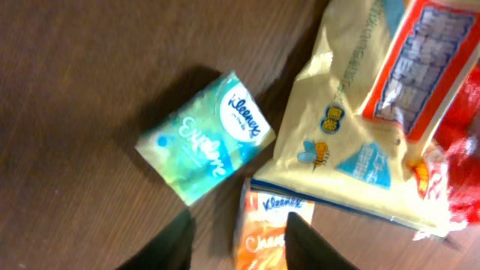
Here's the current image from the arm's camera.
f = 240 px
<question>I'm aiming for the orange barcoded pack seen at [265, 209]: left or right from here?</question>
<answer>right</answer>
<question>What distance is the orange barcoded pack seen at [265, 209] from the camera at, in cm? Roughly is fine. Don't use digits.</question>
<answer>seventeen centimetres</answer>
